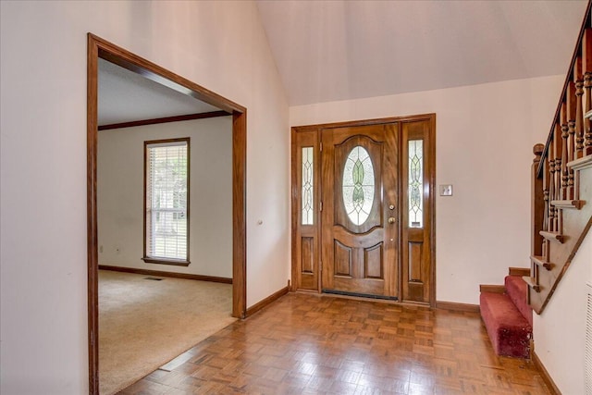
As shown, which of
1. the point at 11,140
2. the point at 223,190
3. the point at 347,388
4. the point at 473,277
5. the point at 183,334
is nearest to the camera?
the point at 11,140

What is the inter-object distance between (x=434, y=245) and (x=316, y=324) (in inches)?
61.3

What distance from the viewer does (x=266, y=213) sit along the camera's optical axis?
3.83m

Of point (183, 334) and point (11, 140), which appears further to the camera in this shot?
point (183, 334)

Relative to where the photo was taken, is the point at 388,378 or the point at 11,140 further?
the point at 388,378

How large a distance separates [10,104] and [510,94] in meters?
4.00

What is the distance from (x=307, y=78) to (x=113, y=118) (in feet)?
10.7

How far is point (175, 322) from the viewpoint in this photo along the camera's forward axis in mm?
3268

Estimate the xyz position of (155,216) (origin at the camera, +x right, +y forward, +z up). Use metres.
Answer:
(-2.22, 5.45, -0.31)

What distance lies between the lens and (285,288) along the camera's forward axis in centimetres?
427

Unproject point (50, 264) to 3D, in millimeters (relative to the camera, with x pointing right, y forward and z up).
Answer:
(-1195, 1676, -324)

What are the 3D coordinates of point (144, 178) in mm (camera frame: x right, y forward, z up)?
(-2395, 5453, 293)

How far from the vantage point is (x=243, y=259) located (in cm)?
335

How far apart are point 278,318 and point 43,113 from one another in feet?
8.43

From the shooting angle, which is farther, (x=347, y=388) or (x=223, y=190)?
(x=223, y=190)

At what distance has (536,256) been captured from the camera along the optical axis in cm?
245

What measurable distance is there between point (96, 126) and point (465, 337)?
3.18 meters

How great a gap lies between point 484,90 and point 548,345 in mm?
2500

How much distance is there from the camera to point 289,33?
3.67 m

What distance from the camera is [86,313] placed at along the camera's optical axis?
1842 millimetres

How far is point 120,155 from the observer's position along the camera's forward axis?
5.65 meters

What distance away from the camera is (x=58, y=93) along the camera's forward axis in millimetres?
1708

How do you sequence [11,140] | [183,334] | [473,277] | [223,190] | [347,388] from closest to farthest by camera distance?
[11,140]
[347,388]
[183,334]
[473,277]
[223,190]
